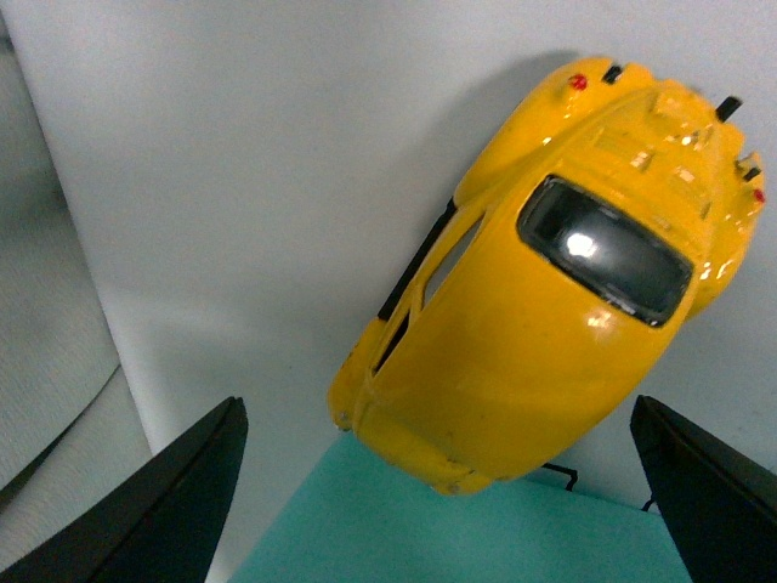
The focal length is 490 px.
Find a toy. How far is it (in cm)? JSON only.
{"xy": [600, 221], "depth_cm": 7.2}
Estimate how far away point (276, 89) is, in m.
0.112
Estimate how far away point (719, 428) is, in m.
0.121
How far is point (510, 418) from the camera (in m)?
0.083
